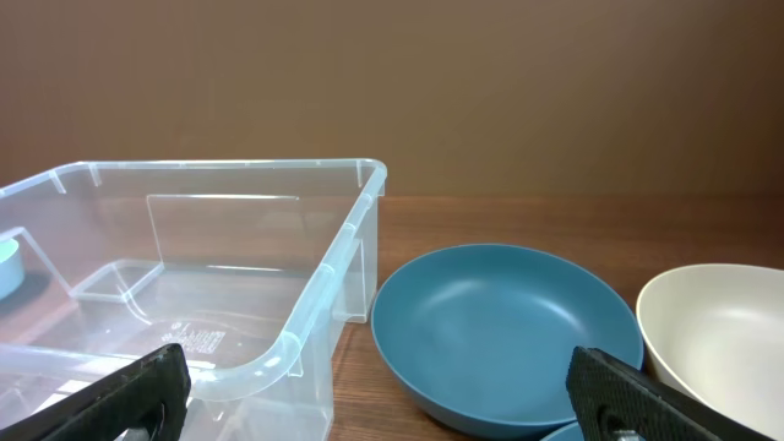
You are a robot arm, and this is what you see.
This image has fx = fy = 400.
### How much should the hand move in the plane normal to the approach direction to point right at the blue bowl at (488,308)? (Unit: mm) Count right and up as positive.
(96, -170)

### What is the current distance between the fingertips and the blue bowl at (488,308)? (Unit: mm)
316

